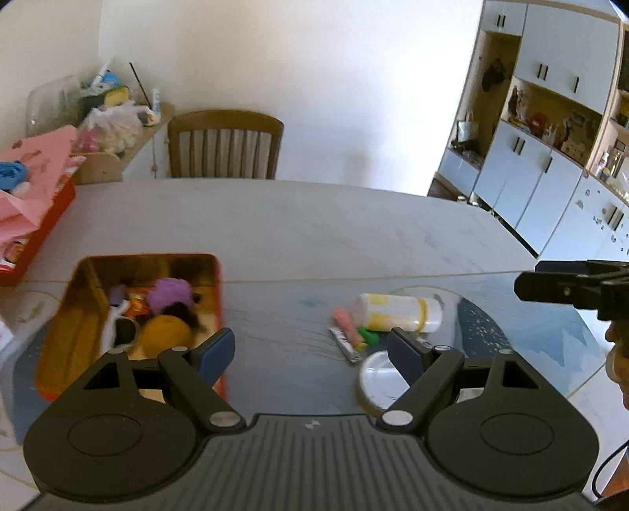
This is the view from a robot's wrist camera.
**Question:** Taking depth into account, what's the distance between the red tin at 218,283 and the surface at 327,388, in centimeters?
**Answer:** approximately 15.6 cm

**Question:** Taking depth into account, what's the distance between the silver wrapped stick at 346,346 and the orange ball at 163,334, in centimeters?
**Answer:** approximately 19.7 cm

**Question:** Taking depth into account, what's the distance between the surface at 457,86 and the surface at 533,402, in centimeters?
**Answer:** approximately 153.7 cm

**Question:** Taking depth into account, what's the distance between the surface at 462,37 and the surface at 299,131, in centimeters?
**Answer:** approximately 93.6 cm

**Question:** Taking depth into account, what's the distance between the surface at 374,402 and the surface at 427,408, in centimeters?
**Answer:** approximately 22.3 cm

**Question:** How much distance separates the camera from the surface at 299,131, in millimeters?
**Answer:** approximately 1165 mm

